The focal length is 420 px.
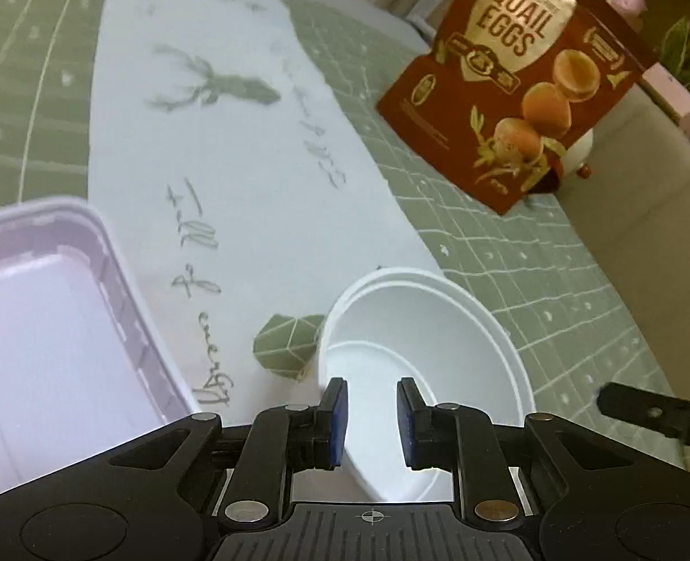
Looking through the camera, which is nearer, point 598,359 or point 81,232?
point 81,232

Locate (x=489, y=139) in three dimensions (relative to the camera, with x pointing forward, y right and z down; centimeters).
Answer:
(49.1, 17.8, -17.7)

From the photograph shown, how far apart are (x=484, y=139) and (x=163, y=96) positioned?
37.5cm

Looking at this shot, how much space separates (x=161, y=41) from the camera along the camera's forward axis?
0.333 m

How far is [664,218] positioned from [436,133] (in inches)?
18.55

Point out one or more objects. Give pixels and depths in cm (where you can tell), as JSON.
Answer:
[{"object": "pale lilac rectangular plastic tub", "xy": [30, 336], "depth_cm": 15.8}, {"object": "white round plastic bowl", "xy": [427, 330]}, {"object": "white deer-printed runner", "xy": [234, 138], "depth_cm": 32.1}]

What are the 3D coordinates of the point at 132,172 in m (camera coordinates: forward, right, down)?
(0.246, -0.138, -0.070)

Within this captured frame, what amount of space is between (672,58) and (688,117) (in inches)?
11.85

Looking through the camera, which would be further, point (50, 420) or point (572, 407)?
point (572, 407)

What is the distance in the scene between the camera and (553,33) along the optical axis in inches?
16.16

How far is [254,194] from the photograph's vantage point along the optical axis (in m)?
0.297

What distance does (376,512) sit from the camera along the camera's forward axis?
6.2 centimetres

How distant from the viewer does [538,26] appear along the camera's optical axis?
0.410m

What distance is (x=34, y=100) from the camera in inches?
8.75

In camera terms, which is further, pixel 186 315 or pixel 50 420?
pixel 186 315

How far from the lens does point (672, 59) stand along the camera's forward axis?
0.711 meters

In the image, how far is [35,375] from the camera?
15.0cm

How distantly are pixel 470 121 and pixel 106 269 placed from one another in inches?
17.53
